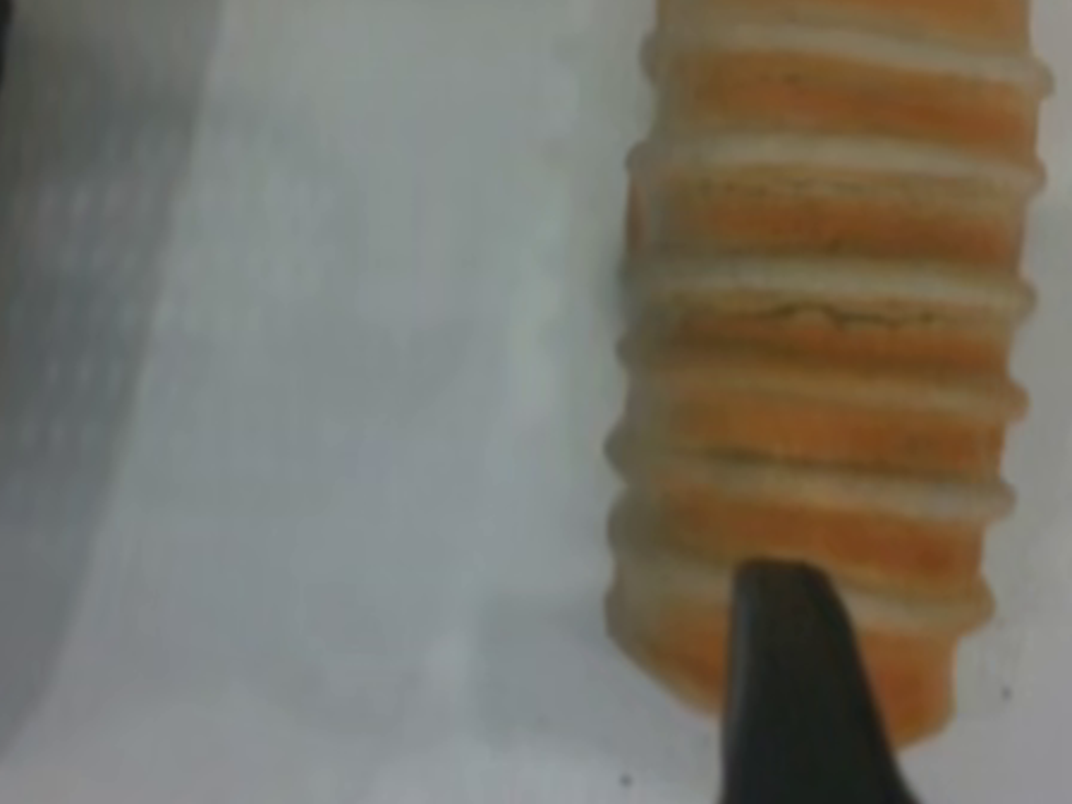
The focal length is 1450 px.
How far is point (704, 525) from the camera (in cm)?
22.0
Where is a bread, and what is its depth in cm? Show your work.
Location: (836, 173)
Opposite edges: (627, 255), (1030, 287)
Apparent span = sqrt((1030 - 627)^2 + (287 - 255)^2) = 404 px
Real span ≈ 6.3 cm
Depth = focal length * real span / apparent span = 1450 * 6.3 / 404 = 22.6 cm
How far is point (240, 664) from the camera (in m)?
0.26
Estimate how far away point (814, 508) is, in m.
0.22
